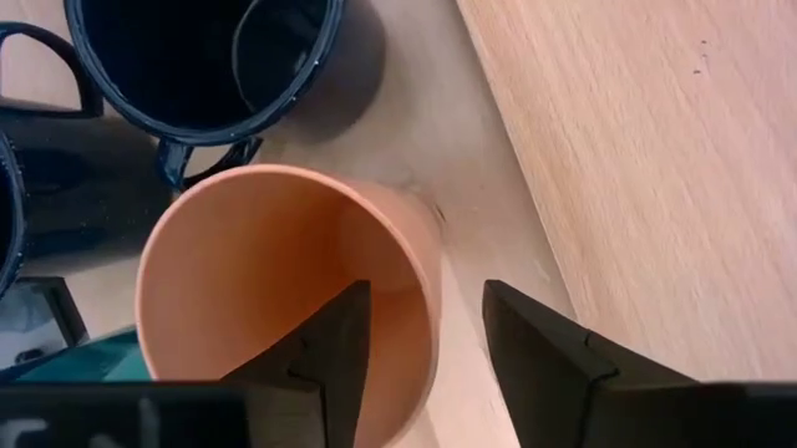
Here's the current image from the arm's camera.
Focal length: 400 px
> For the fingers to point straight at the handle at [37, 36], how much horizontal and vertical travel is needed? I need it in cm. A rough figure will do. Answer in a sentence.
In the wrist camera view, aligning the jaws with the handle at [37, 36] takes a move of 18 cm to the left and 7 cm up.
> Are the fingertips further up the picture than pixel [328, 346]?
Yes.
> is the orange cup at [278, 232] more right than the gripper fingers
No.
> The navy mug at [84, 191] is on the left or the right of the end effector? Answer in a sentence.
With respect to the fingers, the navy mug at [84, 191] is located on the left.
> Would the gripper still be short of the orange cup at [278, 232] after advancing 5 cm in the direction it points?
No.
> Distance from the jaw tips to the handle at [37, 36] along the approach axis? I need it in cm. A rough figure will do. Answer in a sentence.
The fingertips would come level with the handle at [37, 36] after a forward move of 12 cm.
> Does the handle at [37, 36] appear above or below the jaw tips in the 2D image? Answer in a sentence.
The handle at [37, 36] appears above the jaw tips in the 2D image.
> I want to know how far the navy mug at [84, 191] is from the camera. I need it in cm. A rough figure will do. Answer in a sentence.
Relative to the camera, the navy mug at [84, 191] sits at a depth of 18 cm.
